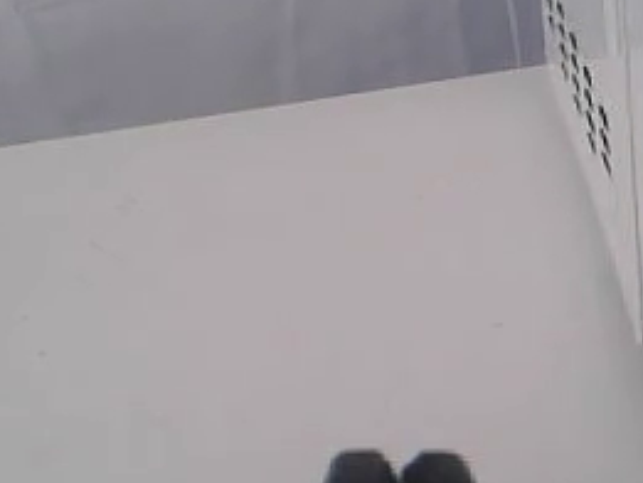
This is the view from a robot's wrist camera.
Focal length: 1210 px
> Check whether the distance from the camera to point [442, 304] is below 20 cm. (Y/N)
N
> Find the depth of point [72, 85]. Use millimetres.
The depth is 686 mm.
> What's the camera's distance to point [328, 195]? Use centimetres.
About 52.5 cm.
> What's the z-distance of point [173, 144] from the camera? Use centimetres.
Roughly 60.0 cm from the viewpoint.
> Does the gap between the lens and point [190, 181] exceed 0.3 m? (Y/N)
Y
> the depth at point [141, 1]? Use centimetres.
Approximately 65.0 cm.
